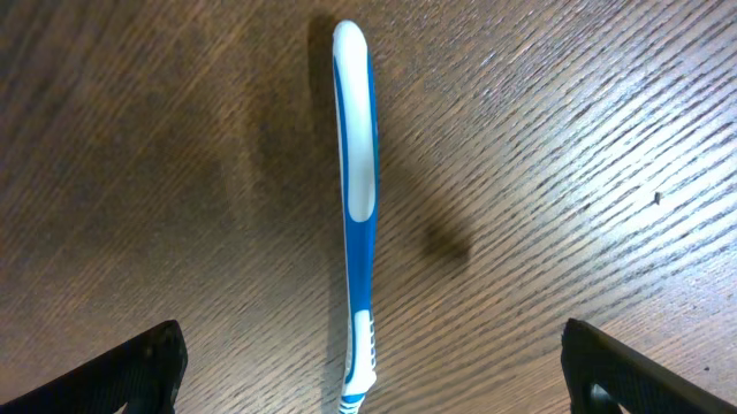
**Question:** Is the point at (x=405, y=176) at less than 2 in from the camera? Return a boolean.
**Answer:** False

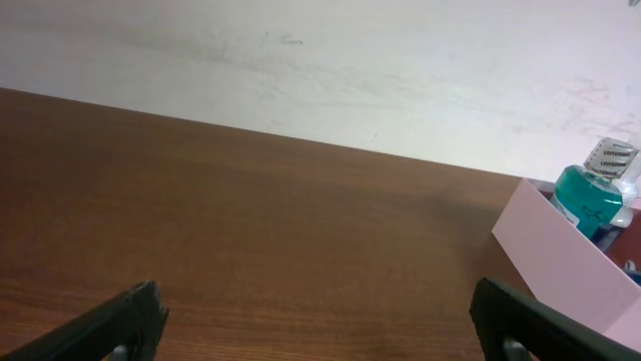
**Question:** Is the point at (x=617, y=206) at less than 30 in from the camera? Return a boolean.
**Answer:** True

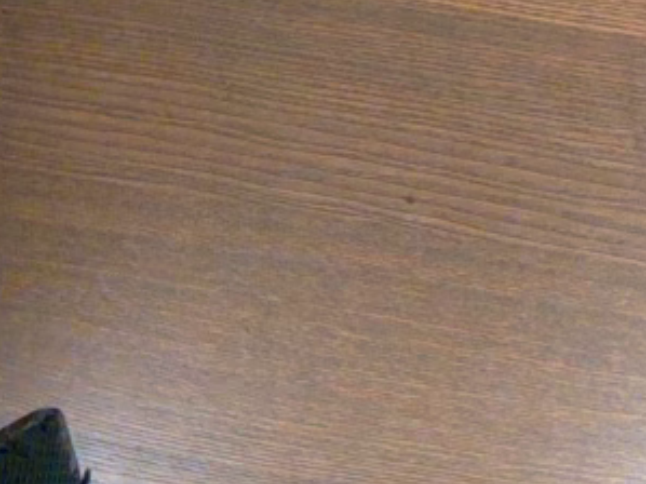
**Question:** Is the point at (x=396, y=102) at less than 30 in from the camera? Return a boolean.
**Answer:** True

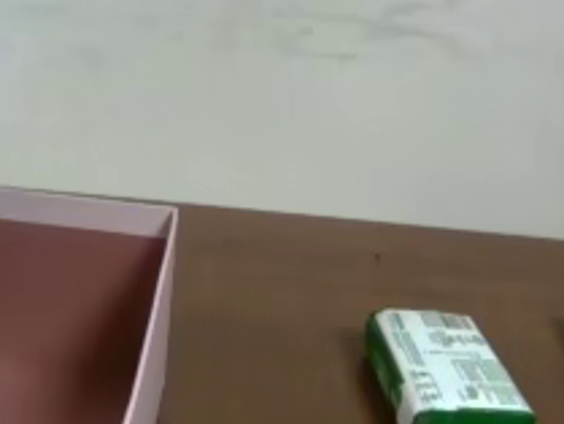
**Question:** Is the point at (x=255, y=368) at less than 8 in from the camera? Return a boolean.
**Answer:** False

